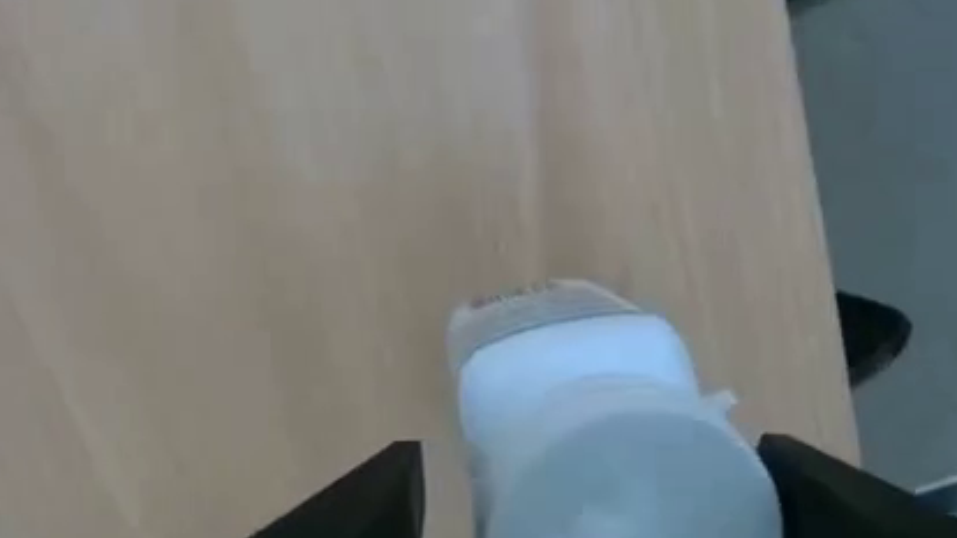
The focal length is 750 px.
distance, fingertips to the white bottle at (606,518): 2.2 centimeters
